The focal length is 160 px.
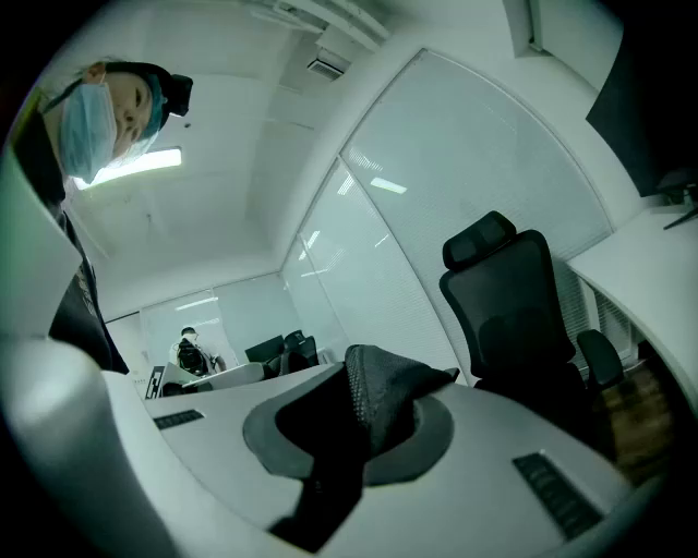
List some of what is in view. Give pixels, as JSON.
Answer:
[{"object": "chair", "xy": [524, 306]}]

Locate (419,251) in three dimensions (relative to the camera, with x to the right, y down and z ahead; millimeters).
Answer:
(479, -202, 1092)

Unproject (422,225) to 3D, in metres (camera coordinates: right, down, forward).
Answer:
(0.483, -0.371, 1.026)

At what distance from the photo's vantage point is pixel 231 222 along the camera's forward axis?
3.063 metres

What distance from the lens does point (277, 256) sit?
121.27 inches

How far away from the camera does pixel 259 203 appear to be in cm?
299.3

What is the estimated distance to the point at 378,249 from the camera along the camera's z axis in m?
1.339

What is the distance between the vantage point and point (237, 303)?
259.3 cm

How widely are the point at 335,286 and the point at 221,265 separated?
2453mm

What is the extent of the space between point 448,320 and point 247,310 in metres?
3.014

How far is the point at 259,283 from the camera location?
292.1 cm

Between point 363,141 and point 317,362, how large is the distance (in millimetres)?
2579

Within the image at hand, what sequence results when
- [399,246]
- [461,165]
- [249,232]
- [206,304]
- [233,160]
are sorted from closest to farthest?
[461,165] → [399,246] → [233,160] → [206,304] → [249,232]

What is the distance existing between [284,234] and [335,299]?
155.0 centimetres

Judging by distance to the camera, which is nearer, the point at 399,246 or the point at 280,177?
the point at 399,246

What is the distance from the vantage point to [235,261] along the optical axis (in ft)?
9.325

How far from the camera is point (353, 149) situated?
1.253 metres

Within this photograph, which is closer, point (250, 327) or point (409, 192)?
point (409, 192)
